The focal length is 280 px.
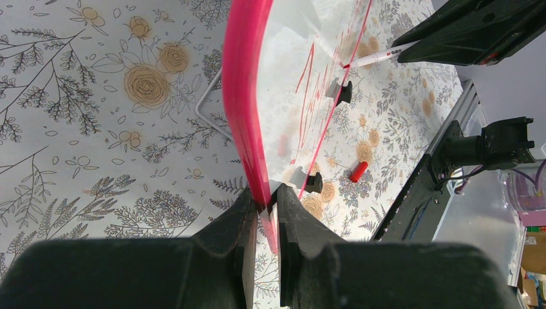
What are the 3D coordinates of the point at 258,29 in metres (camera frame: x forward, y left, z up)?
(0.063, 0.004, 0.029)

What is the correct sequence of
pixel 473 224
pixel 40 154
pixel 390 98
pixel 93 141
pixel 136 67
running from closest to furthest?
pixel 40 154, pixel 93 141, pixel 136 67, pixel 390 98, pixel 473 224

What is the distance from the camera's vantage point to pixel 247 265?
0.079 m

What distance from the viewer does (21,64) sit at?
7.97 inches

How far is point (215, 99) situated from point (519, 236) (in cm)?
110.0

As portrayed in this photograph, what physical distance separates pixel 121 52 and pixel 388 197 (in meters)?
0.430

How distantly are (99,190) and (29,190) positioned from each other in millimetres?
43

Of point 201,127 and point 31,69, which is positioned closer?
point 31,69

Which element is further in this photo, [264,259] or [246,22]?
[264,259]

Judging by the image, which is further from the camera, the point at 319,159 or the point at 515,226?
the point at 515,226

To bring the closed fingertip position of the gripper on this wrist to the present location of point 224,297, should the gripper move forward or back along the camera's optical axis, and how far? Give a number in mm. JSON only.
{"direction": "back", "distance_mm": 92}

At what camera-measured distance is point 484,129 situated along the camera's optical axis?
1.819 feet

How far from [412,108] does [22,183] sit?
594 mm

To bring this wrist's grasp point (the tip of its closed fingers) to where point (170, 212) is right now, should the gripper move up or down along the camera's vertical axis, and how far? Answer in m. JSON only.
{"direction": "down", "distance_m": 0.032}

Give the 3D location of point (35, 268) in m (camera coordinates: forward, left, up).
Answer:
(0.031, 0.027, -0.013)

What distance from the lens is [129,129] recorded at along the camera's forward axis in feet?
0.790

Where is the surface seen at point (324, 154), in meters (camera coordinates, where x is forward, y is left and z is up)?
(0.385, -0.069, 0.004)

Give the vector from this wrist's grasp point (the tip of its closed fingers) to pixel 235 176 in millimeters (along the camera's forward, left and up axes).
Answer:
(149, 40, -1)

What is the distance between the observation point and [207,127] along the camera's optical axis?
28.4 cm

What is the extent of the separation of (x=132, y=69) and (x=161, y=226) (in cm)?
14.4

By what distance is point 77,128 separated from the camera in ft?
0.716

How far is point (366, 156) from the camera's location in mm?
444

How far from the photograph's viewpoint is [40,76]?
20.8 centimetres

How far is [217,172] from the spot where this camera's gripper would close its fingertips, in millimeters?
148

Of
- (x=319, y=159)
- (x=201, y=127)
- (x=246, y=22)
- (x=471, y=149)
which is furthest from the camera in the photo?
(x=471, y=149)

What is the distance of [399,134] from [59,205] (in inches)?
19.97

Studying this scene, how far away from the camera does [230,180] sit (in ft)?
0.966
